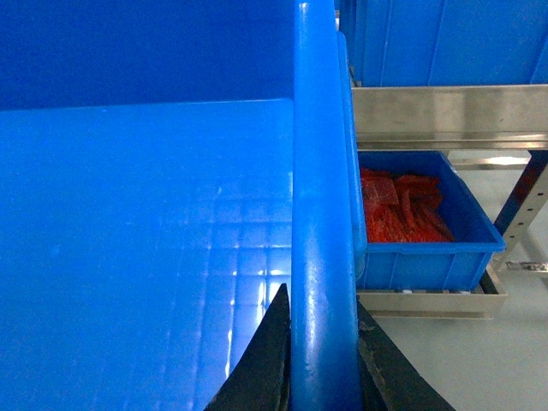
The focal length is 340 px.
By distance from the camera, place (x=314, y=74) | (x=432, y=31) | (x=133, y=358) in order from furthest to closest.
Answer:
(x=432, y=31), (x=133, y=358), (x=314, y=74)

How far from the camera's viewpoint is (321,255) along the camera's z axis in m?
0.086

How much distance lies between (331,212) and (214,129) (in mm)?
230

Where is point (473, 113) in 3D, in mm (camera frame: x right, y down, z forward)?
(284, -147, 501)

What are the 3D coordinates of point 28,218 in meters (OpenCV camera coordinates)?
(-0.206, 0.005, 0.277)

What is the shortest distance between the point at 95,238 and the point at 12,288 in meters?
0.069

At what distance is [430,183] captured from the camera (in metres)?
1.101

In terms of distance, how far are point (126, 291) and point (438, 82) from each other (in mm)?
476

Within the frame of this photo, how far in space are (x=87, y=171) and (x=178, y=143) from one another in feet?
0.261

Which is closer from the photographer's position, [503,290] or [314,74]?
[314,74]

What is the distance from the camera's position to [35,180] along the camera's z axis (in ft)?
0.951

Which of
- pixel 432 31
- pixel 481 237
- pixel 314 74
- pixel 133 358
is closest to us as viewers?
pixel 314 74

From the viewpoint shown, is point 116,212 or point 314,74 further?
point 116,212

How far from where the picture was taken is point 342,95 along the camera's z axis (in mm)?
108

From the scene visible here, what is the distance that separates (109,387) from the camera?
0.218 metres

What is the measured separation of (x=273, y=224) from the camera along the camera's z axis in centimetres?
25.8

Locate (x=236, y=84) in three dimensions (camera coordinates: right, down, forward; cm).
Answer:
(-3.8, -11.1, 29.4)

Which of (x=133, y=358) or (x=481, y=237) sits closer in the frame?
(x=133, y=358)

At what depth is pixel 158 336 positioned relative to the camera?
229 mm

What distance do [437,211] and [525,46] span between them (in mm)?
689

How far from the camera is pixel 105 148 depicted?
296 millimetres

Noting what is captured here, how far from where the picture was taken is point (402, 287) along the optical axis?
0.992 m

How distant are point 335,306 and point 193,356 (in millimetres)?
173
